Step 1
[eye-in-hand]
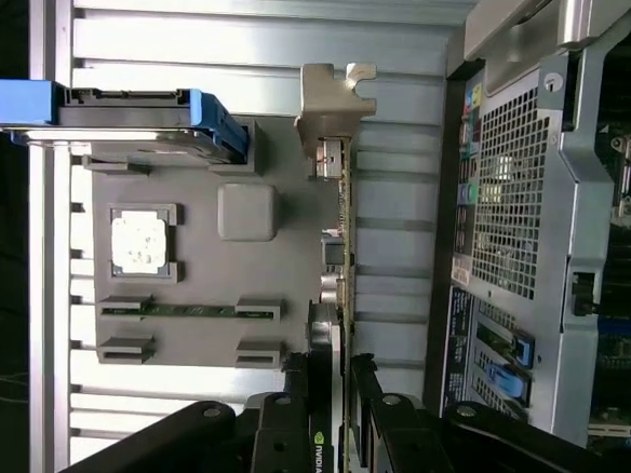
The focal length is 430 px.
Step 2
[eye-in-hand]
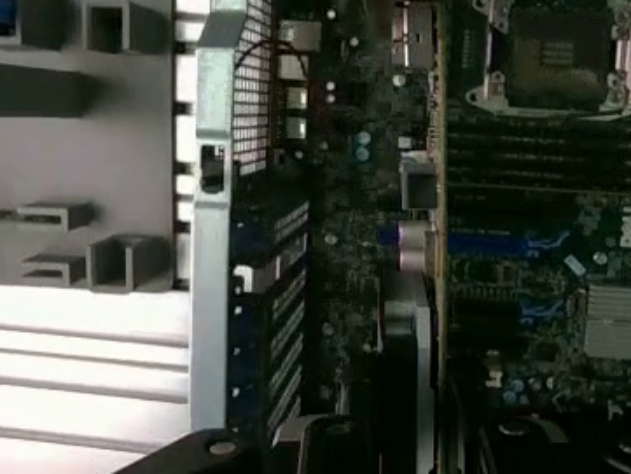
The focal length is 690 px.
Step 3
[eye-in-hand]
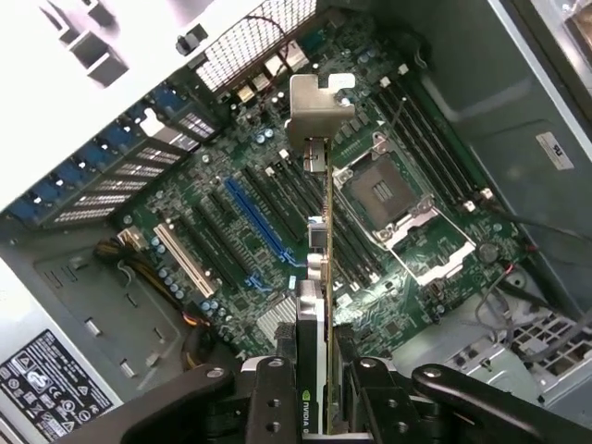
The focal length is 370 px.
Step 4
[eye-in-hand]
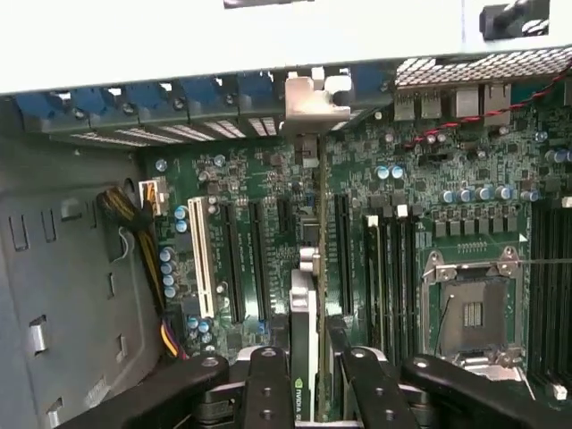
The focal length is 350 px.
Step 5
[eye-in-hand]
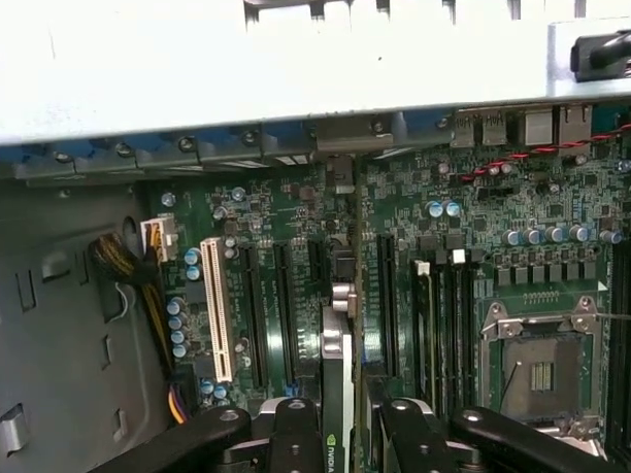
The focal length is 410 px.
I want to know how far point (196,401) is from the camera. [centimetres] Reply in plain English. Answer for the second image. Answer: Relative to the camera, point (196,401) sits at a depth of 30.4 cm.
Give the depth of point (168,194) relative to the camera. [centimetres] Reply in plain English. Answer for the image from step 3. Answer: The camera is separated from point (168,194) by 36.2 cm.
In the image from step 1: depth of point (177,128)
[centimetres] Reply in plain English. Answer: The camera is separated from point (177,128) by 19.7 cm.
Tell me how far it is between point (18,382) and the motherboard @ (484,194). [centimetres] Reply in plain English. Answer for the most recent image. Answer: Point (18,382) and the motherboard @ (484,194) sit about 23.4 cm from each other.
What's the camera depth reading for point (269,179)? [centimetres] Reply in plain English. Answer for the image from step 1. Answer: The scene depth at point (269,179) is 34.6 cm.
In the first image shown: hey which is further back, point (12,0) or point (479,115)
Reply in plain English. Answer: Between point (12,0) and point (479,115), the more distant from the lens is point (12,0).
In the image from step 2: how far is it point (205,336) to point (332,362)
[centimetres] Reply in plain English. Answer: Measured point to point, point (205,336) and point (332,362) are 16.6 cm apart.
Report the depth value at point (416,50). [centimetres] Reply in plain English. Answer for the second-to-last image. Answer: Point (416,50) lies at roughly 9.8 cm from the camera.
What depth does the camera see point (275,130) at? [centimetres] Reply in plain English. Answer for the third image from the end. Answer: Point (275,130) lies at roughly 35.6 cm from the camera.
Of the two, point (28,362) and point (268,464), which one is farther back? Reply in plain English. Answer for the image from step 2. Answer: Of point (28,362) and point (268,464), the more distant from the viewpoint is point (28,362).
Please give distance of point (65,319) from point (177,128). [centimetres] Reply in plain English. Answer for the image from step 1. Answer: The distance of point (65,319) from point (177,128) is about 25.6 cm.
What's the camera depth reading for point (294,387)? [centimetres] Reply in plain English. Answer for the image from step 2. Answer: The estimated depth of point (294,387) from the camera is 42.3 cm.
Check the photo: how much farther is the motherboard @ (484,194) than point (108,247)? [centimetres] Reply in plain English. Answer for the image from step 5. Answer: The range offset of the motherboard @ (484,194) beyond point (108,247) is 5.8 cm.
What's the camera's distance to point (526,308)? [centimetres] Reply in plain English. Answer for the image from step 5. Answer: Point (526,308) appears at a camera distance of 24.8 cm.
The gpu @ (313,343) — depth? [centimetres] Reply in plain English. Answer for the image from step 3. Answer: The camera sees the gpu @ (313,343) at a depth of 13.9 cm.
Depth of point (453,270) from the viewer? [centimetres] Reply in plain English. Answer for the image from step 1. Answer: The distance from the camera to point (453,270) is 33.4 cm.
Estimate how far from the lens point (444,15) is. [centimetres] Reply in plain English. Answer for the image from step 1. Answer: The range from the camera to point (444,15) is 34.1 cm.
